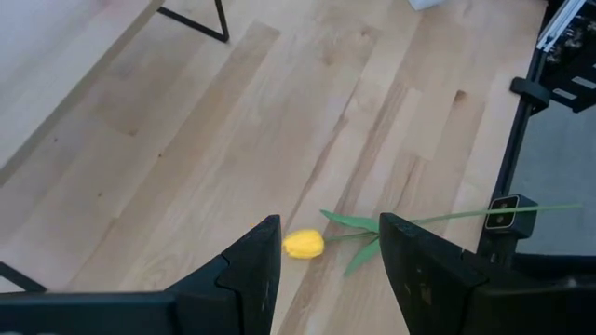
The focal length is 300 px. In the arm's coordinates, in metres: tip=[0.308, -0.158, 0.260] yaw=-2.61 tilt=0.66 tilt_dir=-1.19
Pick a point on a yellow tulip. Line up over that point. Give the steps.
Yellow tulip: pixel (303, 245)
Spot straight below the gripper: (283, 252)
Error right in the picture ≈ 0.020 m
Error up in the picture ≈ 0.007 m
Picture right, in the arm's axes = (cos(yaw), sin(yaw)) = (cos(-2.61), sin(-2.61)) = (-0.862, -0.507)
Picture up, in the arm's axes = (-sin(yaw), cos(yaw)) = (0.507, -0.862)
Move = error right × picture right + error up × picture up = 0.020 × (-0.862, -0.507) + 0.007 × (0.507, -0.862) = (-0.014, -0.016) m
New position = tip + move = (0.308, -0.158) + (-0.014, -0.016) = (0.294, -0.174) m
Length of the move = √((-0.014)² + (-0.016)²) = 0.021 m
Lined up before moving (within 0.02 m)? 0.021 ≥ 0.02, so no
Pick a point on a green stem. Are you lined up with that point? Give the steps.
Green stem: pixel (504, 210)
Spot straight below the gripper: (283, 252)
Error right in the picture ≈ 0.256 m
Error up in the picture ≈ 0.045 m
Picture right, in the arm's axes = (cos(yaw), sin(yaw)) = (cos(-2.61), sin(-2.61)) = (-0.862, -0.507)
Picture up, in the arm's axes = (-sin(yaw), cos(yaw)) = (0.507, -0.862)
Move = error right × picture right + error up × picture up = 0.256 × (-0.862, -0.507) + 0.045 × (0.507, -0.862) = (-0.198, -0.169) m
New position = tip + move = (0.308, -0.158) + (-0.198, -0.169) = (0.110, -0.327) m
Length of the move = √((-0.198)² + (-0.169)²) = 0.260 m
Lined up (within 0.02 m)? 0.260 ≥ 0.02, so no
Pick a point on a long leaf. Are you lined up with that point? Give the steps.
Long leaf: pixel (367, 223)
Spot straight below the gripper: (283, 252)
Error right in the picture ≈ 0.102 m
Error up in the picture ≈ 0.034 m
Picture right, in the arm's axes = (cos(yaw), sin(yaw)) = (cos(-2.61), sin(-2.61)) = (-0.862, -0.507)
Picture up, in the arm's axes = (-sin(yaw), cos(yaw)) = (0.507, -0.862)
Move = error right × picture right + error up × picture up = 0.102 × (-0.862, -0.507) + 0.034 × (0.507, -0.862) = (-0.071, -0.081) m
New position = tip + move = (0.308, -0.158) + (-0.071, -0.081) = (0.237, -0.239) m
Length of the move = √((-0.071)² + (-0.081)²) = 0.108 m
Lined up (within 0.02 m)? 0.108 ≥ 0.02, so no
